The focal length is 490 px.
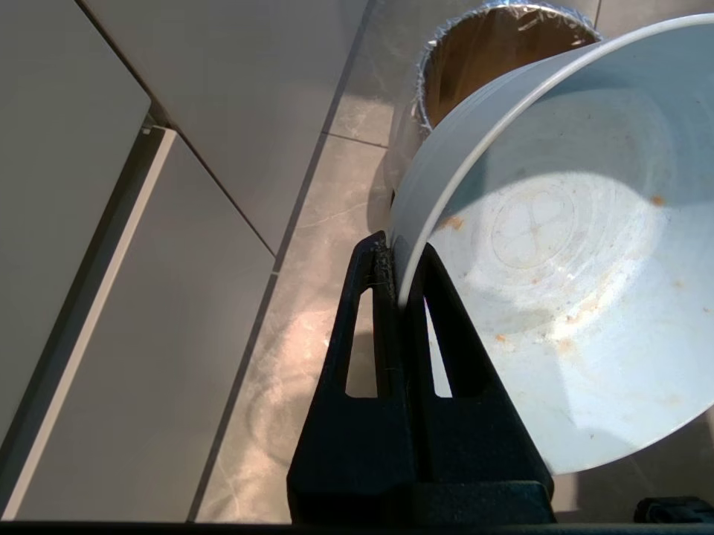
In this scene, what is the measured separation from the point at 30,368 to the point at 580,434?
11.12 inches

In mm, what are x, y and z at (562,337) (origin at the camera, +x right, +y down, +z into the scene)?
(84, 29, 199)

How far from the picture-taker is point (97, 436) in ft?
1.139

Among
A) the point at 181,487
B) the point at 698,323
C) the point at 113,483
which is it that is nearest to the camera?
the point at 698,323

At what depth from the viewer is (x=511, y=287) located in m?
0.189

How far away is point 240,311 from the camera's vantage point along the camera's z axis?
55.9 cm

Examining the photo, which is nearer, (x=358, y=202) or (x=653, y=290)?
(x=653, y=290)

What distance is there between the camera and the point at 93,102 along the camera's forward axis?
25.4 centimetres

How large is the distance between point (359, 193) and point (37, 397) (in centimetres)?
51.7

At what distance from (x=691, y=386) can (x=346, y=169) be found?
0.611 meters

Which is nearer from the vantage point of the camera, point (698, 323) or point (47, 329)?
point (698, 323)

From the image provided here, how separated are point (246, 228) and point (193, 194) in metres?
0.129

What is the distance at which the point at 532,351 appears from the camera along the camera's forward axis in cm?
19.9

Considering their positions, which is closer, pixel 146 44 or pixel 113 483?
pixel 146 44

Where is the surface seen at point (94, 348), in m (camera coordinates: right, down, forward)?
(-0.174, 0.054, 0.315)

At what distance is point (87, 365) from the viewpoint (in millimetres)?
312

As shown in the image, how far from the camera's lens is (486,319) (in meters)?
0.194

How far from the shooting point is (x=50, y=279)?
26.6 centimetres

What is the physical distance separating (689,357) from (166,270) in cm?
33.7

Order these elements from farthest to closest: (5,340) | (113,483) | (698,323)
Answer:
1. (113,483)
2. (5,340)
3. (698,323)

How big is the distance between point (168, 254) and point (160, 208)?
0.144 ft

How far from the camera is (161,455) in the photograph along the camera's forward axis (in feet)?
1.529

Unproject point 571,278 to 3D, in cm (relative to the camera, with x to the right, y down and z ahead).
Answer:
(8.4, 0.4, 19.1)
